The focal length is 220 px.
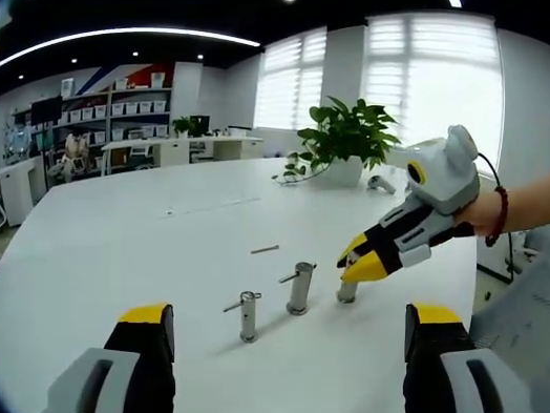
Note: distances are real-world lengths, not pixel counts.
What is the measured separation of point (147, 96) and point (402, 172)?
513.7cm

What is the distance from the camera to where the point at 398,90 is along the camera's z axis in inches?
77.98

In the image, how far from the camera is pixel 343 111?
0.80 metres

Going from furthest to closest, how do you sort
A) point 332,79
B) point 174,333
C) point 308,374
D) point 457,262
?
1. point 332,79
2. point 457,262
3. point 174,333
4. point 308,374

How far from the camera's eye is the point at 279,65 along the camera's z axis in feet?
11.59

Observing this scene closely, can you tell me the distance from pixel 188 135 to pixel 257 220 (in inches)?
131.05

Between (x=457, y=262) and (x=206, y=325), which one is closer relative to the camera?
(x=206, y=325)

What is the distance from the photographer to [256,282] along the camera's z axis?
0.29 m

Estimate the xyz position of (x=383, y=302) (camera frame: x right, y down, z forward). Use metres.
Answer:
(0.148, 0.131, 0.258)

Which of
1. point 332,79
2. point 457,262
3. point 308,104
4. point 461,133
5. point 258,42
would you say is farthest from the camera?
point 258,42

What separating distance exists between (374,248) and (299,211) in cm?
34.4

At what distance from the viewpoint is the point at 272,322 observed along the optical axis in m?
0.23

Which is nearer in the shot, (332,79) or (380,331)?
(380,331)

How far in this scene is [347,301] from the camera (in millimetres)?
260

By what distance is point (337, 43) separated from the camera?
2416 mm

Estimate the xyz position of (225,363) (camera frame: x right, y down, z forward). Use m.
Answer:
(-0.050, 0.148, 0.169)

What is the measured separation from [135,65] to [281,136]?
4086 mm

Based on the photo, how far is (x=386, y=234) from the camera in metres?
0.22

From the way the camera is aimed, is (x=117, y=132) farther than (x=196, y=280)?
Yes

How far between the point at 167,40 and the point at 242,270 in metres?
5.58

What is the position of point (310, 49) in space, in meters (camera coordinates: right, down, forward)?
(0.535, -2.541, 2.915)

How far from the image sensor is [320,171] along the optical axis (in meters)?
0.86

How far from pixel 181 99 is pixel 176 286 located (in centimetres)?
544.0
